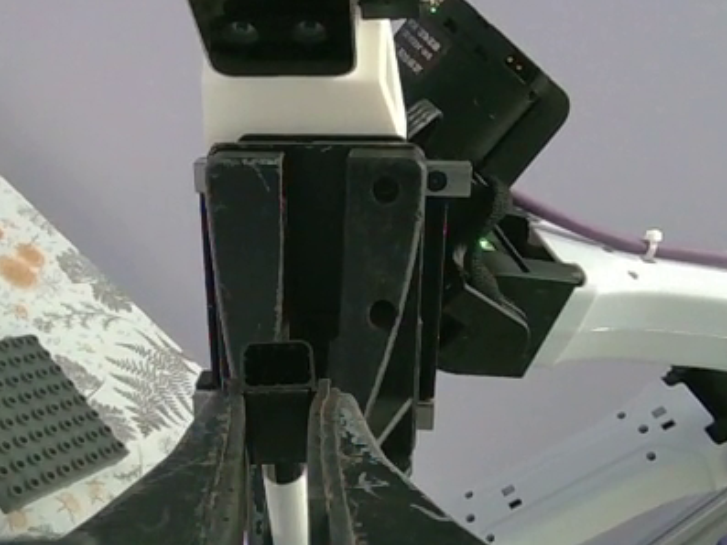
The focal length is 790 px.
Along the camera's viewing axis, pixel (385,516) is 8.5 centimetres out.
The range from the camera to pixel (125,147) is 81.4 centimetres.
The distance from the camera to pixel (519,498) comes out to 50.3 centimetres.
Comparing pixel (645,337) and pixel (652,125), the more distant object is pixel (652,125).
